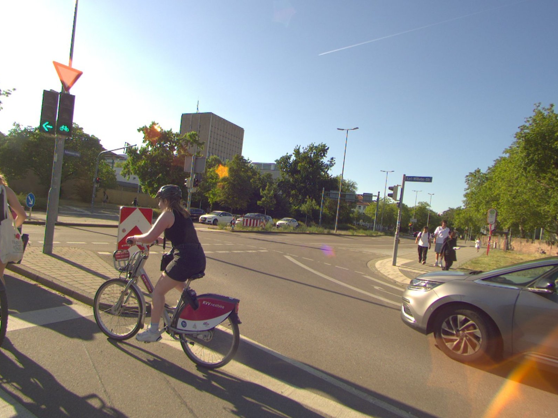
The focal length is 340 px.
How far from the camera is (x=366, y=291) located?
29.1 feet

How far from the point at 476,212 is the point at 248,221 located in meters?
49.2

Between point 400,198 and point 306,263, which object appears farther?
point 400,198

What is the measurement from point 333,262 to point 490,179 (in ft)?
192

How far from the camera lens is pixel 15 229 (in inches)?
120

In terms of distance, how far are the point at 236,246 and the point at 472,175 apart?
59949mm

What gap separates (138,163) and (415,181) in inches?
1641

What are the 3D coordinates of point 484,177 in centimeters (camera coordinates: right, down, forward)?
(3442, -497, 6013)

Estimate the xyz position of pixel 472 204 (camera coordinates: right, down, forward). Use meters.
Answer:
(32.57, -0.73, 60.21)

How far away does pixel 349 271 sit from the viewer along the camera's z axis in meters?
11.5

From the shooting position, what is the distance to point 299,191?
7900cm

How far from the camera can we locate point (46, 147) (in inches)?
1183

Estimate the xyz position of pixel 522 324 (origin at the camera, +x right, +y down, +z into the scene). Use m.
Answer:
(2.91, 1.34, 4.26)

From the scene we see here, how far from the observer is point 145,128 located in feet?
149

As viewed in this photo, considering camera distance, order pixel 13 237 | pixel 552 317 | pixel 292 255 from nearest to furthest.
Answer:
pixel 13 237, pixel 552 317, pixel 292 255

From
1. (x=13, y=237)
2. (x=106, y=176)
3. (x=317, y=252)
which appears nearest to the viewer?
(x=13, y=237)

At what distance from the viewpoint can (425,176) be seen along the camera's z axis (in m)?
13.7

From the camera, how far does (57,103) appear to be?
662 cm

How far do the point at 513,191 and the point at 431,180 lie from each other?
4535 centimetres

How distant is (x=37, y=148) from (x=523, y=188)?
57351 millimetres

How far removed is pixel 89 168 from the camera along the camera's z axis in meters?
32.4

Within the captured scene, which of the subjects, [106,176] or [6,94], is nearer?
[106,176]

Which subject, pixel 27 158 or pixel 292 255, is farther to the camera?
pixel 27 158
